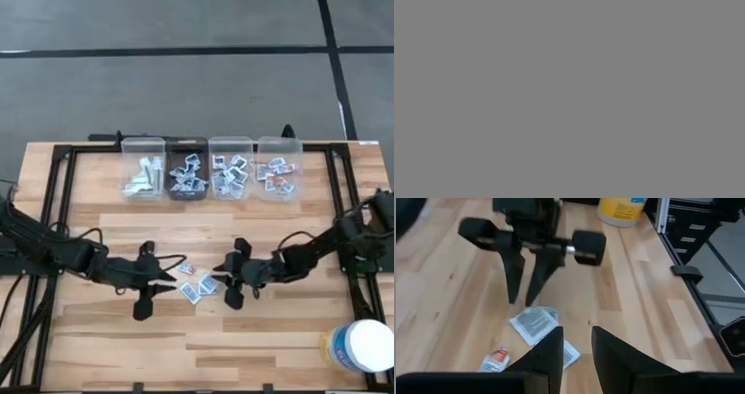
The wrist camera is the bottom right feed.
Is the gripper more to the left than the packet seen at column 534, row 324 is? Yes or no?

no

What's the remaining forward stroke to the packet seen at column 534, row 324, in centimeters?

I'd say 13.5 centimeters.

